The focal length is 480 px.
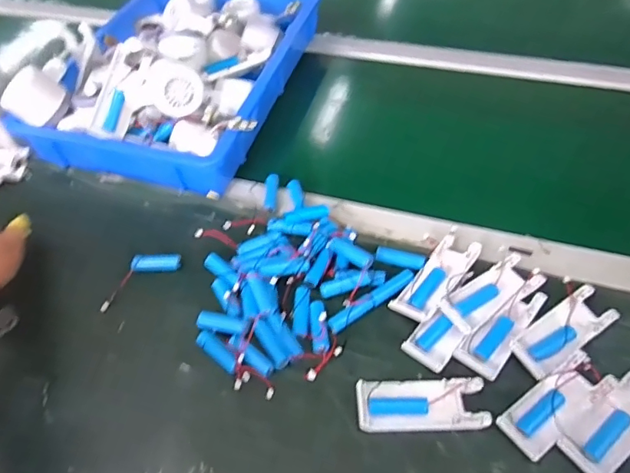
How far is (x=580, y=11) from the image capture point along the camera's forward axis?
3.123 feet

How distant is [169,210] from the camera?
56.1cm

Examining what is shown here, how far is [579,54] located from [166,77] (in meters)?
0.859

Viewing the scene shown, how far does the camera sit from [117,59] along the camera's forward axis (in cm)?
54.4

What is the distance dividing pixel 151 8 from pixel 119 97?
28.2 cm

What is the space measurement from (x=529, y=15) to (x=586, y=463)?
86.7 centimetres

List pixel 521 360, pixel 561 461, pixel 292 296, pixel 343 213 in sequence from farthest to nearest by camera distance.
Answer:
pixel 343 213 → pixel 292 296 → pixel 521 360 → pixel 561 461

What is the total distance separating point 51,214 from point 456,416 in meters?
0.500

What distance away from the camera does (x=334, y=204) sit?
567mm

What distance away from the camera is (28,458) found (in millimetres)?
400

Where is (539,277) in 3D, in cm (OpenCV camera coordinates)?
(21.4, 3.9, 47.1)

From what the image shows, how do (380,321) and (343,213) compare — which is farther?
(343,213)

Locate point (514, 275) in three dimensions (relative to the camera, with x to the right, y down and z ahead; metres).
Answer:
(0.192, 0.037, 0.475)

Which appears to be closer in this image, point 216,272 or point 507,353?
point 507,353

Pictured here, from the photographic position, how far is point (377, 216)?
551mm

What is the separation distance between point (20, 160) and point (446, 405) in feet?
1.876

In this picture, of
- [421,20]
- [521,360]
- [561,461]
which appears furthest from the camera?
[421,20]

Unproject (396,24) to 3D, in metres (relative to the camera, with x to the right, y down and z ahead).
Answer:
(0.175, -0.457, 1.056)

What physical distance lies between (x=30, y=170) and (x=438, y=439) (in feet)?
1.842

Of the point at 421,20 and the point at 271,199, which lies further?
the point at 421,20

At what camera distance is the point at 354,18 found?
3.456 ft

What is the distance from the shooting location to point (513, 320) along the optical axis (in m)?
0.465

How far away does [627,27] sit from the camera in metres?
0.952
